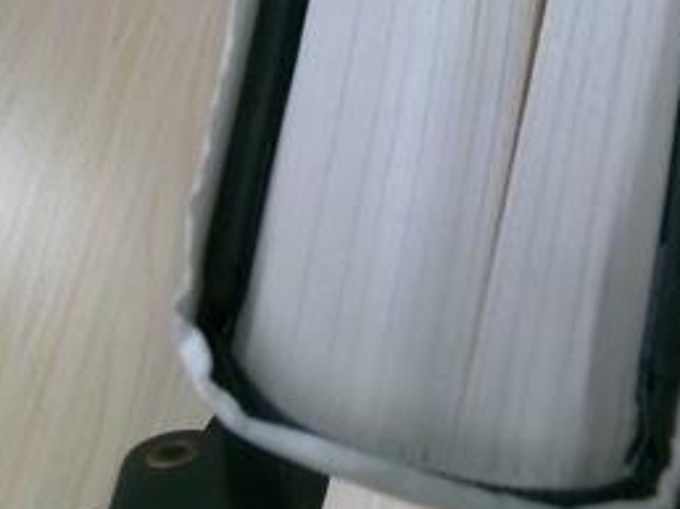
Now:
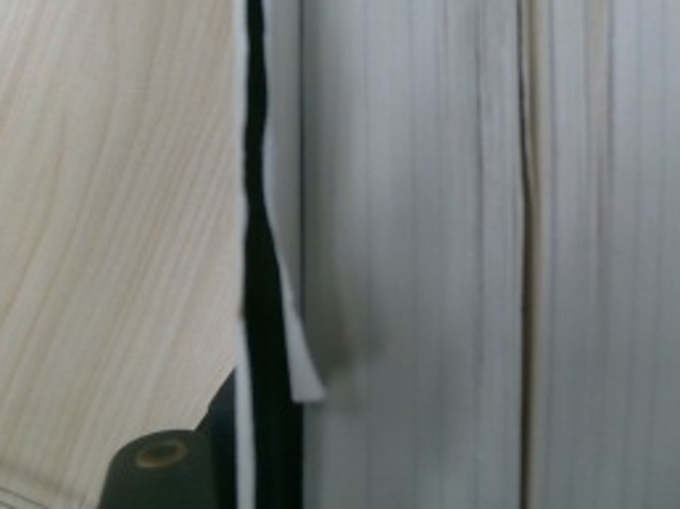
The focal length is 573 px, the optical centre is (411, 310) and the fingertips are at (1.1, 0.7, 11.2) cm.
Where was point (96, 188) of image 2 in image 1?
[141, 404]
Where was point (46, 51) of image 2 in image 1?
[91, 288]
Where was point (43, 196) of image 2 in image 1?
[93, 420]
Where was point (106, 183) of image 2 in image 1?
[151, 398]
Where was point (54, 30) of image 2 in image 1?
[98, 269]
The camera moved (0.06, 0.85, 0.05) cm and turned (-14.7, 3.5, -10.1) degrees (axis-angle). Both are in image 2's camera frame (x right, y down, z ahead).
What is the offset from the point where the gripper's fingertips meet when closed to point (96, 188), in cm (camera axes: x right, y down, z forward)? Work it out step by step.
Match in image 1: (141, 404)
Lens distortion: small, but the shift is too small to rely on once the turn is undone
Depth ~ 26.0 cm
Right of the camera = (x - centre x) * depth / focal length = (96 - 411) * 26.0 / 573 = -14.3 cm
Down from the camera = (y - centre y) * depth / focal length = (188 - 310) * 26.0 / 573 = -5.5 cm
Offset = (right, down, depth) - fingertips = (-14.3, -5.5, 26.0) - (1.1, 0.7, 11.2) = (-15.4, -6.2, 14.8) cm
Between the fingers? no
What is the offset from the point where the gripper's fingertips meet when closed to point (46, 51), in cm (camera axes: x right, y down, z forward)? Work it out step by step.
Match in image 1: (91, 288)
Lens distortion: small, but the shift is too small to rely on once the turn is undone
Depth ~ 26.3 cm
Right of the camera ~ -17.0 cm
Down from the camera ~ -12.0 cm
Offset = (right, down, depth) - fingertips = (-17.0, -12.0, 26.3) - (1.1, 0.7, 11.2) = (-18.1, -12.7, 15.1) cm
Between the fingers? no
